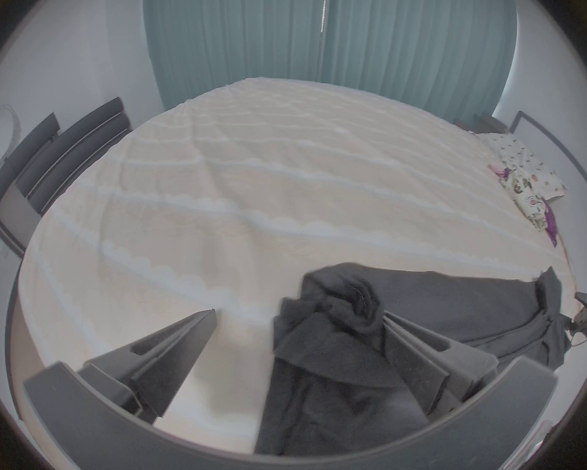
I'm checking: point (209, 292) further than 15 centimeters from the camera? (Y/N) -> N
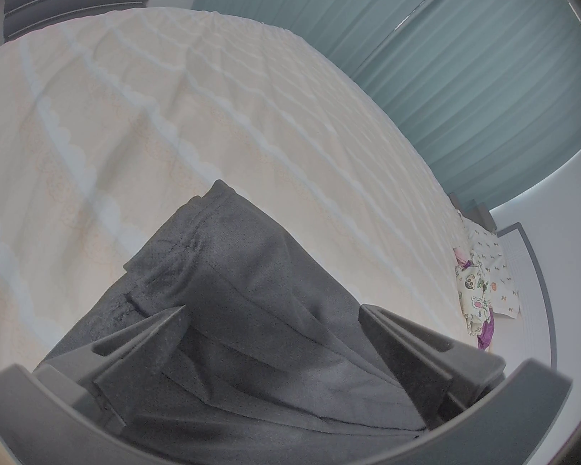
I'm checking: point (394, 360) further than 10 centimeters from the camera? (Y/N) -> N
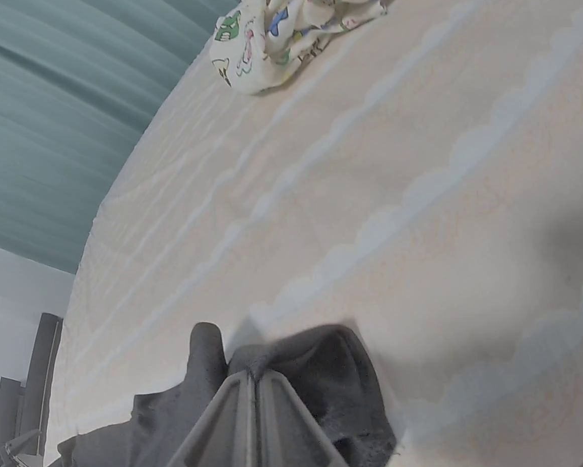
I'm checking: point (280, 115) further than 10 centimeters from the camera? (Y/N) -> Y
